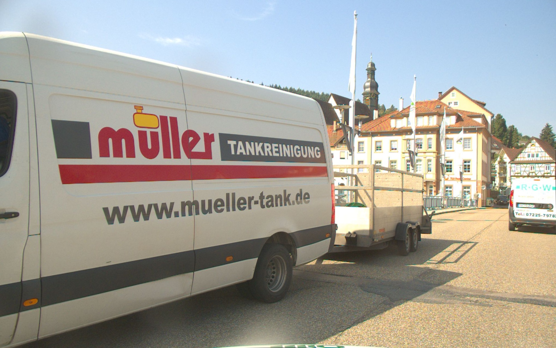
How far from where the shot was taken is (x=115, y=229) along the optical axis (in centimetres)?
391

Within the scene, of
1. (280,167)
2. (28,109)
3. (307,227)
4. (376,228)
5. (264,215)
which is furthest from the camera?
(376,228)

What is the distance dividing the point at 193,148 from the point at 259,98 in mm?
1381

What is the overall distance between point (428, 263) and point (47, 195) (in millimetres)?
7140

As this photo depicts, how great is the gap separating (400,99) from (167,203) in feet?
249

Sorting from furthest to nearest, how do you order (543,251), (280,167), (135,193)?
(543,251) > (280,167) > (135,193)

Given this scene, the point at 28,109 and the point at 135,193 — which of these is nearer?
the point at 28,109

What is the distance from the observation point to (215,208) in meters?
4.78

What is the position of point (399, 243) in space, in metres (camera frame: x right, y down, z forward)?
(2.47, 1.46, 9.89)

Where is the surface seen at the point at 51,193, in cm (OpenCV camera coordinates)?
(-173, 16, 351)

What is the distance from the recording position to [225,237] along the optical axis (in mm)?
4962

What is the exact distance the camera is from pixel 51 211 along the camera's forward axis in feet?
11.5

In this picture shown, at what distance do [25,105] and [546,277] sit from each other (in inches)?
305

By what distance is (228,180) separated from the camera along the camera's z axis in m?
5.04

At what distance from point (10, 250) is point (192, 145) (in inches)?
74.6

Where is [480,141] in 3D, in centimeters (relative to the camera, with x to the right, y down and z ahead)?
(2765, -388, 6515)

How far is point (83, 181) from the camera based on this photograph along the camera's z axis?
370 cm

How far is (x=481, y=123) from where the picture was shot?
65061 millimetres

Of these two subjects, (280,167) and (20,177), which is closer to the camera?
(20,177)

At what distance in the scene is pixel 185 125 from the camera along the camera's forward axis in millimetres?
4621

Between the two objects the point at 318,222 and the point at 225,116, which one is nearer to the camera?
the point at 225,116

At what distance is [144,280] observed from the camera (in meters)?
4.09

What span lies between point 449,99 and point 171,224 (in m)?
78.0
